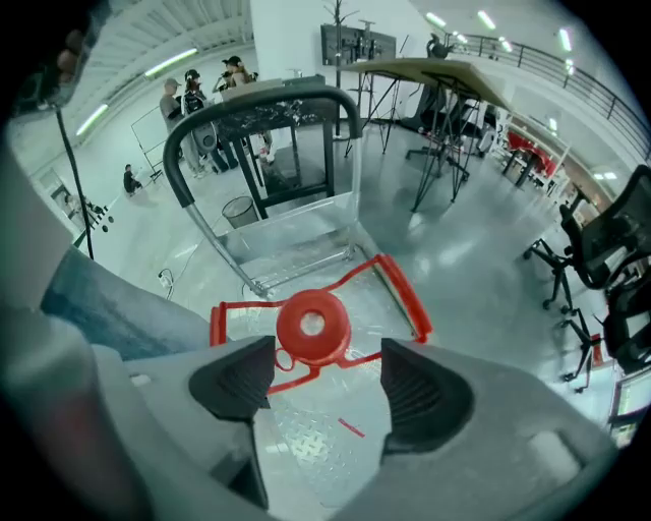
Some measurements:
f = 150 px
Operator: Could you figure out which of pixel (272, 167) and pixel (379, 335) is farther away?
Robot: Pixel (272, 167).
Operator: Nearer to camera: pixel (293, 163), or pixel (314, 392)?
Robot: Pixel (314, 392).
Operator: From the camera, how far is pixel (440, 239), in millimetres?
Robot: About 684 mm.
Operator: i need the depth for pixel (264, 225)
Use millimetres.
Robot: About 432 mm.
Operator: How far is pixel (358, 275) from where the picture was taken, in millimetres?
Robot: About 719 mm.
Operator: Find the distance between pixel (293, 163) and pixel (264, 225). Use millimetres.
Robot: About 933 mm.
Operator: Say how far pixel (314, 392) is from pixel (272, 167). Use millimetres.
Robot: About 1428 mm.
